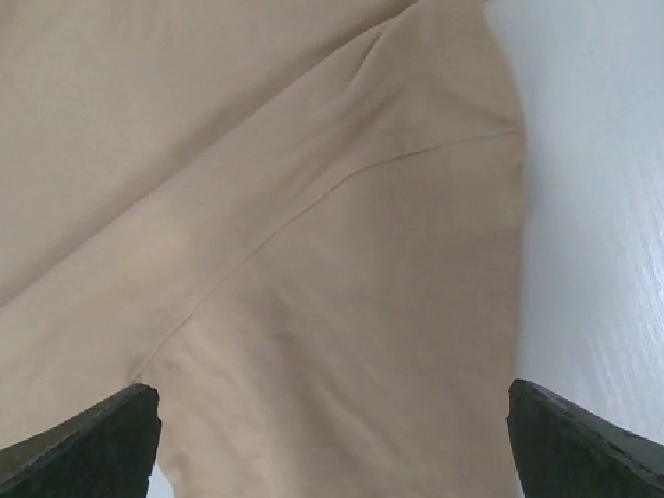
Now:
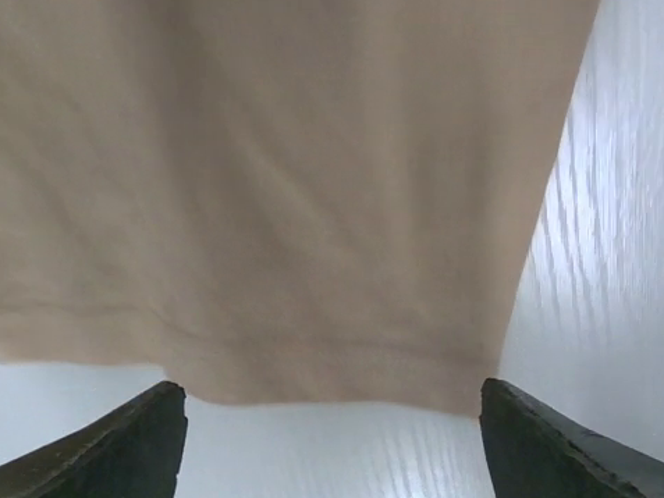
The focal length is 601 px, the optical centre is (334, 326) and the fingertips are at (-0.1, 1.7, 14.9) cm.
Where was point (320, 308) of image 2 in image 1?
out of view
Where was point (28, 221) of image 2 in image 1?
[207, 449]
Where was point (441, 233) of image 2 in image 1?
[455, 443]
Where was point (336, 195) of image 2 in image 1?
[381, 423]
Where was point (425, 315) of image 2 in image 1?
out of view
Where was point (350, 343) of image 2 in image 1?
out of view
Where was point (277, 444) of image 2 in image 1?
out of view
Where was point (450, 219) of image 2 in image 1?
[458, 434]
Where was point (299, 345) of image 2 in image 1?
out of view
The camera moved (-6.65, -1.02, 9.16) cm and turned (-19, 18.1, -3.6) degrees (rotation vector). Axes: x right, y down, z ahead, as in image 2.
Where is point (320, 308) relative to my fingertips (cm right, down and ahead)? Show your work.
Same point in image 1: out of view, so can't triangulate
Estimated depth ≈ 19.2 cm
Right of the camera = (x - centre x) * depth / focal length = (320 - 334) * 19.2 / 601 = -0.4 cm
Down from the camera = (y - centre y) * depth / focal length = (308 - 326) * 19.2 / 601 = -0.6 cm
Offset = (right, down, depth) - fingertips = (-0.4, -0.6, 19.2) - (-0.1, 1.7, 14.9) = (-0.3, -2.3, 4.3) cm
Is that point where the fingertips would close? no
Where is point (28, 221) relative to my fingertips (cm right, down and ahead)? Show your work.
Same point in image 1: (207, 449)
Lens distortion: small
With the camera's turn undone = (207, 449) rotated by (19, -18.1, 3.6) degrees = (-14, 233)
Disparity in x = -14 - 28 = -42 px
Pixels from centre = -14 - 334 = -348 px
Depth = (focal length * move right - pixels from centre * move ahead) / disparity = (601 * (-6.65) - (-348) * 9.16) / (-42) = (-3996.65 - (-3187.68)) / (-42) = -808.97 / (-42) = 19.3 cm
Right of the camera = (x - centre x) * depth / focal length = (28 - 334) * 19.3 / 601 = -9.8 cm
Down from the camera = (y - centre y) * depth / focal length = (221 - 326) * 19.3 / 601 = -3.4 cm
Offset = (right, down, depth) - fingertips = (-9.8, -3.4, 19.3) - (-0.1, 1.7, 14.9) = (-9.7, -5.1, 4.4) cm
Is that point where the fingertips would close? no
